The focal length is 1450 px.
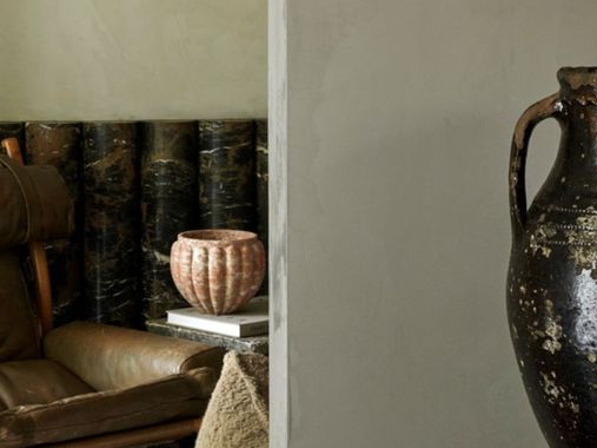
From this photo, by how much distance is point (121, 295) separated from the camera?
4.43 metres

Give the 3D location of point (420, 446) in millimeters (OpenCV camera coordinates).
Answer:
(152, 279, 1863)

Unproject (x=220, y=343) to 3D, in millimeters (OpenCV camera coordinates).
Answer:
(-208, 320, 3890)

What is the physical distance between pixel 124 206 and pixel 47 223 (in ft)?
1.50

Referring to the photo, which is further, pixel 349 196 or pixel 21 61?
pixel 21 61

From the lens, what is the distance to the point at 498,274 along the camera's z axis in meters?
1.85

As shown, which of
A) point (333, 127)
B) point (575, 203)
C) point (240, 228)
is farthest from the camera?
point (240, 228)

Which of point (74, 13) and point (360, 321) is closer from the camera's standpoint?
point (360, 321)

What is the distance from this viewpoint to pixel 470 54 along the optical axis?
1.83 m

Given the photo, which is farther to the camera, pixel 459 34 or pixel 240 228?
pixel 240 228

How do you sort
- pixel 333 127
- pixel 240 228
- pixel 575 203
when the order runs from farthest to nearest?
pixel 240 228, pixel 333 127, pixel 575 203

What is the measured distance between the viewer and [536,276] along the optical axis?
1.54 m

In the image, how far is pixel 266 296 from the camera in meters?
4.33

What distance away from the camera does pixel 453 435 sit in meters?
1.87

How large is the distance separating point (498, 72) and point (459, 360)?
0.36m

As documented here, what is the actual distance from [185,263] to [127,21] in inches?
37.2

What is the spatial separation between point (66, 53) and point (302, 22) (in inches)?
109

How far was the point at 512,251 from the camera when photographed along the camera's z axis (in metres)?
1.61

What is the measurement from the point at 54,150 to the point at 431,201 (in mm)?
2693

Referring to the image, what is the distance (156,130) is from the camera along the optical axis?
442 cm

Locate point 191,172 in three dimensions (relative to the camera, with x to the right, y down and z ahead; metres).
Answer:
(-0.33, -0.16, 4.45)

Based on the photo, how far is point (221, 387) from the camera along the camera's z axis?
2346 millimetres

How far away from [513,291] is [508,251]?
263mm
